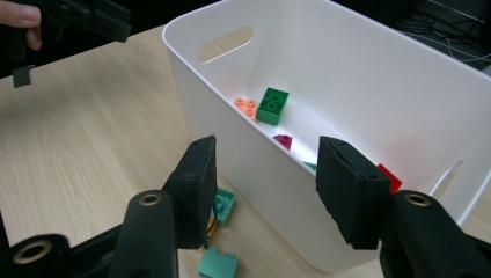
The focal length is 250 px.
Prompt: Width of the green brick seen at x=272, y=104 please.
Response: 30 millimeters

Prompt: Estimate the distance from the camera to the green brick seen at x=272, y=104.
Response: 341 millimeters

